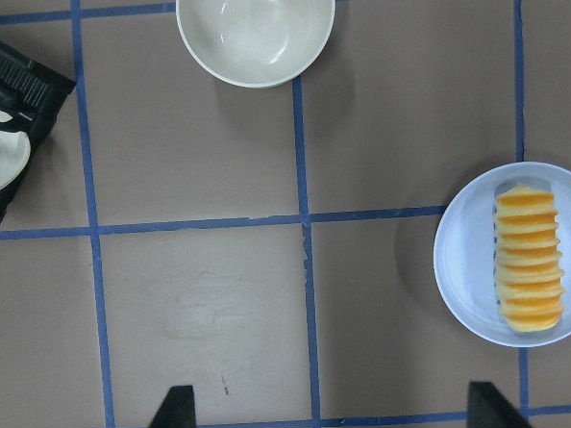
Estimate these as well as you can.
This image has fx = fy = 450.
**Question:** How far do the fingertips need to slide left or right to match up with the bread?
(A) right 0.23 m
(B) left 0.23 m
**Answer:** A

**Question:** 0.59 m forward along the gripper axis — would that still leave it short of the bread?
(A) Yes
(B) No
**Answer:** B

